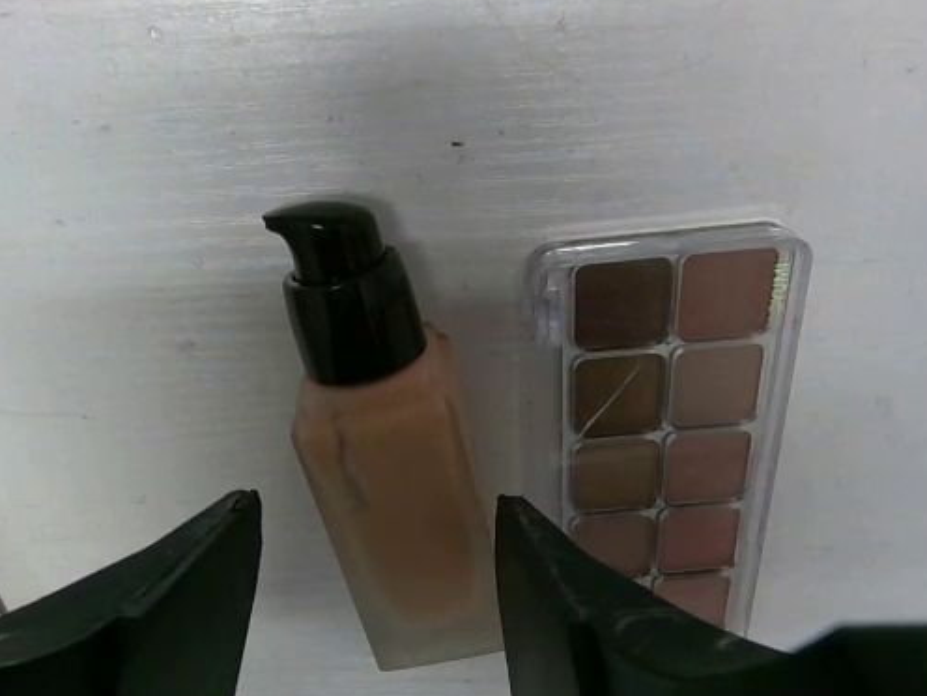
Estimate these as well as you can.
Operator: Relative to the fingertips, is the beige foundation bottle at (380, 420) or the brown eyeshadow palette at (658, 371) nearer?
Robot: The beige foundation bottle
